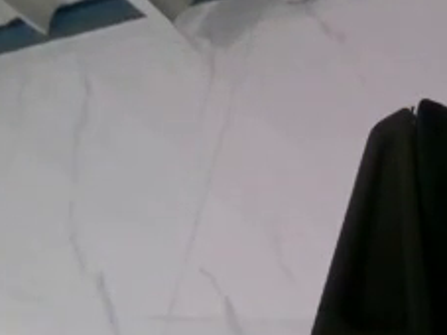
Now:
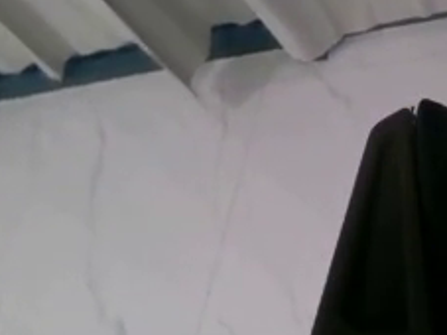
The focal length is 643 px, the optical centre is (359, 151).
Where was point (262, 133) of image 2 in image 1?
[251, 75]
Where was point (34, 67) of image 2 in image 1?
[20, 22]
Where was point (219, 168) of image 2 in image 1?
[206, 113]
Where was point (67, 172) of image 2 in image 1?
[53, 125]
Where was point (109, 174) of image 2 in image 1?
[94, 125]
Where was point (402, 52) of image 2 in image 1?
out of view
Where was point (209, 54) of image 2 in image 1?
out of view
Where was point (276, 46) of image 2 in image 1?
out of view
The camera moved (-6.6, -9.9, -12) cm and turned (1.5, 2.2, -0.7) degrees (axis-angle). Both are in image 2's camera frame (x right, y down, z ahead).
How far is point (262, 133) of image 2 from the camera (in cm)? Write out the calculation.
Match in image 1: (251, 75)
Lens distortion: small
Corrected for the turn = (251, 75) rotated by (-1.5, -2.2, 0.7) degrees = (227, 90)
Parallax in y = 90 - 133 = -43 px
Pixels from centre = 90 - 151 = -61 px
Depth = (focal length * move down - pixels from centre * move ahead) / parallax = (643 * (-9.9) - (-61) * (-12)) / (-43) = (-6365.7 - 732) / (-43) = -7097.7 / (-43) = 165.1 cm
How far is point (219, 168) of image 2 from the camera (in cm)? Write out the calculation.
Match in image 1: (206, 113)
Lens distortion: small
Corrected for the turn = (206, 113) rotated by (-1.5, -2.2, 0.7) degrees = (180, 128)
Parallax in y = 128 - 168 = -40 px
Pixels from centre = 128 - 151 = -23 px
Depth = (focal length * move down - pixels from centre * move ahead) / parallax = (643 * (-9.9) - (-23) * (-12)) / (-40) = (-6365.7 - 276) / (-40) = -6641.7 / (-40) = 166.0 cm
